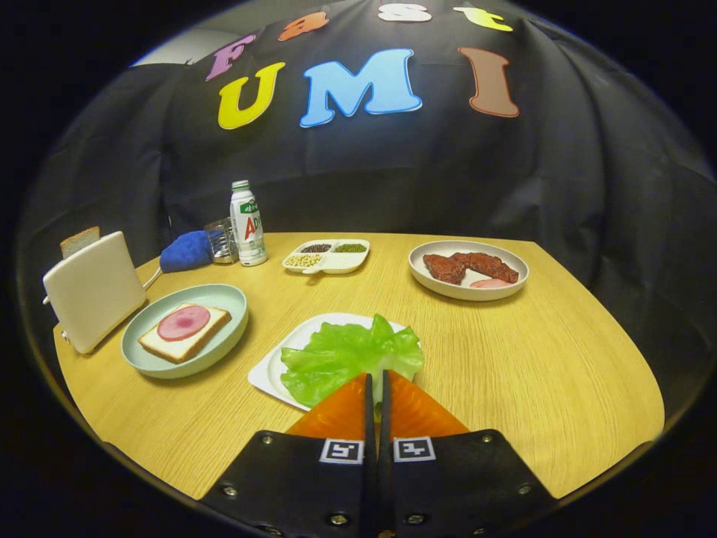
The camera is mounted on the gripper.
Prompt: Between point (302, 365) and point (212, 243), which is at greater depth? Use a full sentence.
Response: Between point (302, 365) and point (212, 243), the one lying at greater depth is point (212, 243).

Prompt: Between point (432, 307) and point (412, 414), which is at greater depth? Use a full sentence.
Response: Between point (432, 307) and point (412, 414), the one lying at greater depth is point (432, 307).

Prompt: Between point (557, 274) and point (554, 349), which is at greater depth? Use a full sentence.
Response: Between point (557, 274) and point (554, 349), the one lying at greater depth is point (557, 274).

